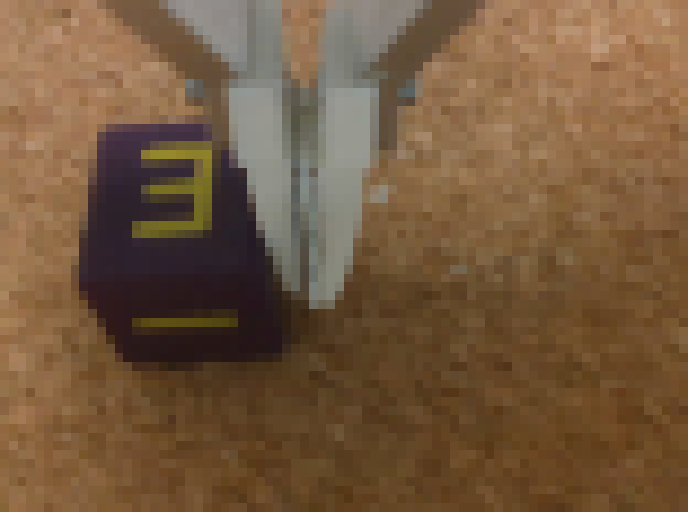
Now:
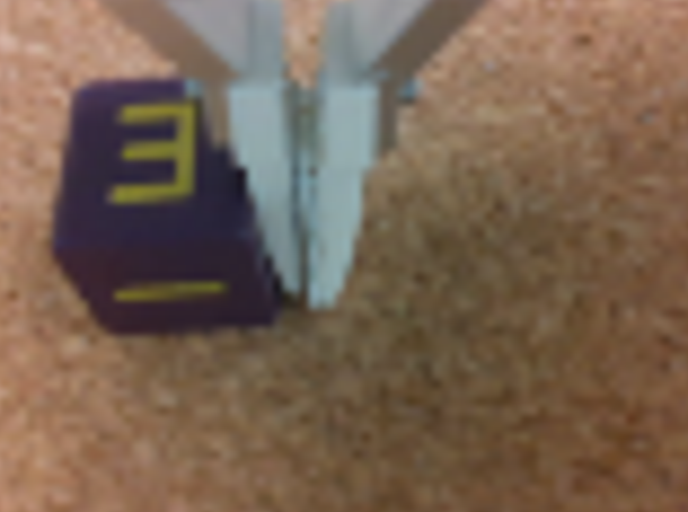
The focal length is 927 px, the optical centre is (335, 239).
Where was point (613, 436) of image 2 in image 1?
[251, 461]
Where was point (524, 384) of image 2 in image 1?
[183, 413]
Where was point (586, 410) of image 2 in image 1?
[232, 437]
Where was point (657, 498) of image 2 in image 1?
out of view
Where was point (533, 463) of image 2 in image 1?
[176, 485]
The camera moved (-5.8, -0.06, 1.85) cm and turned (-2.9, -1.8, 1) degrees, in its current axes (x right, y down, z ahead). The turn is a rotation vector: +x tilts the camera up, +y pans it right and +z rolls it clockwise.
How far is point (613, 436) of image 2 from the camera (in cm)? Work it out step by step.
In image 1: (251, 461)
Lens distortion: small
Corrected for the turn = (251, 461) rotated by (2.9, 1.8, -1) degrees = (284, 413)
Disparity in x = 284 - 613 = -329 px
Pixels from centre = 284 - 335 = -51 px
Depth = (focal length * move right - pixels from centre * move ahead) / disparity = (927 * (-5.8) - (-51) * 1.85) / (-329) = (-5376.6 - (-94.35)) / (-329) = -5282.25 / (-329) = 16.1 cm
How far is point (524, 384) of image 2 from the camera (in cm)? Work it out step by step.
In image 1: (183, 413)
Lens distortion: small
Corrected for the turn = (183, 413) rotated by (2.9, 1.8, -1) degrees = (216, 366)
Disparity in x = 216 - 524 = -308 px
Pixels from centre = 216 - 335 = -119 px
Depth = (focal length * move right - pixels from centre * move ahead) / disparity = (927 * (-5.8) - (-119) * 1.85) / (-308) = (-5376.6 - (-220.15)) / (-308) = -5156.45 / (-308) = 16.7 cm
